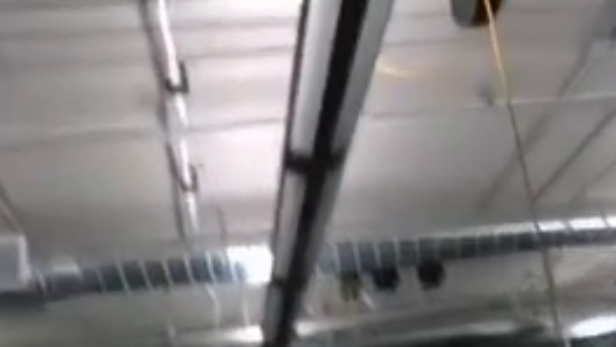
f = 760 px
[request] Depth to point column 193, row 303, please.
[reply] About 5.002m from the camera.
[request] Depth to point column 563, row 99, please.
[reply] About 3.888m from the camera.
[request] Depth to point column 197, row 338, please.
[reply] About 5.458m from the camera.
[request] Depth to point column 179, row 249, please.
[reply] About 4.524m from the camera.
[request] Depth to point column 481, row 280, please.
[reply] About 5.463m from the camera.
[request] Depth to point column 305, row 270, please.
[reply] About 3.281m from the camera.
